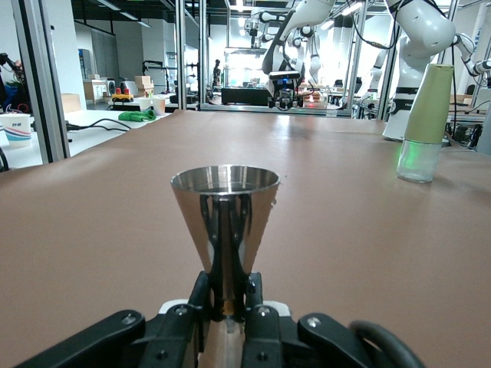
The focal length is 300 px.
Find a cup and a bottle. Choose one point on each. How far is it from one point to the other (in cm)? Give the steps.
Cup: pixel (16, 124), depth ≈ 81.2 cm
Bottle: pixel (423, 136), depth ≈ 59.5 cm
Gap across the image ≈ 99.5 cm
Depth gap = 81.2 − 59.5 = 21.7 cm
Total distance = √(gap across the image² + depth gap²) = √(99.5² + 21.7²) = 101.8 cm
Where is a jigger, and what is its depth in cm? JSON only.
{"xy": [225, 199], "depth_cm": 11.1}
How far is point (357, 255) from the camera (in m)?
0.347
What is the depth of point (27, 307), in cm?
24.8
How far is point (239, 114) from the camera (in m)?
1.678
